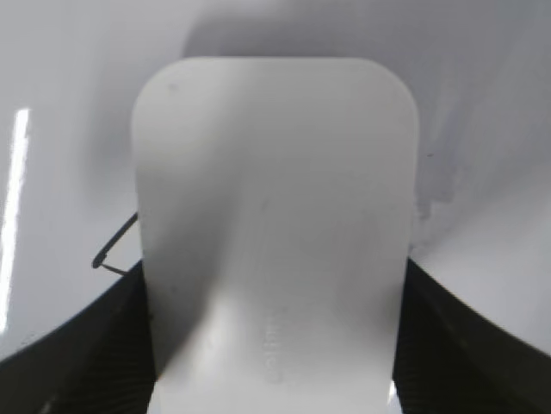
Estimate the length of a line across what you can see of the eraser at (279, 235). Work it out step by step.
Real size ≈ 6.1 cm
Edges: (141, 235), (409, 235)
Size in the image = 409 − 141 = 268 px
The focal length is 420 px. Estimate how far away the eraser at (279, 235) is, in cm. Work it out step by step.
Depth = focal length × real size ÷ size in the image = 420 × 6.1 ÷ 268 = 9.6 cm
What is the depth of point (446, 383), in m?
0.076
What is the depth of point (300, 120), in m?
0.090
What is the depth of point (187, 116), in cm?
9.0
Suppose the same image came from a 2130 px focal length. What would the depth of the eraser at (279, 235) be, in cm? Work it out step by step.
Depth = focal length × real size ÷ size in the image = 2130 × 6.1 ÷ 268 = 48.5 cm
